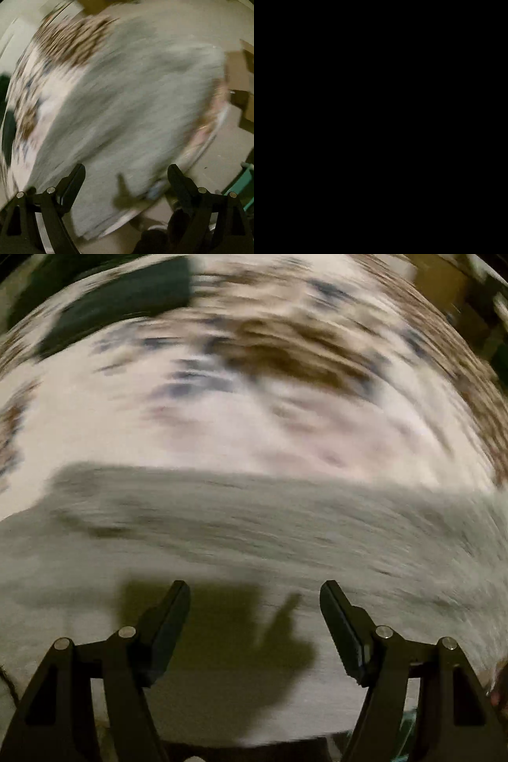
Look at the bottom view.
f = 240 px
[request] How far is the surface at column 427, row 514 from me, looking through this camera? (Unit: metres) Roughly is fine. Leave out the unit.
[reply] 0.16
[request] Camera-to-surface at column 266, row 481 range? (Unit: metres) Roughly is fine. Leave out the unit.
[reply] 0.17
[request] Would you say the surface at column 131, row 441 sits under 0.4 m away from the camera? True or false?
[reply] true
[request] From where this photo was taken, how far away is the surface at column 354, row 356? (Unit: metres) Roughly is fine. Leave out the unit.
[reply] 0.19
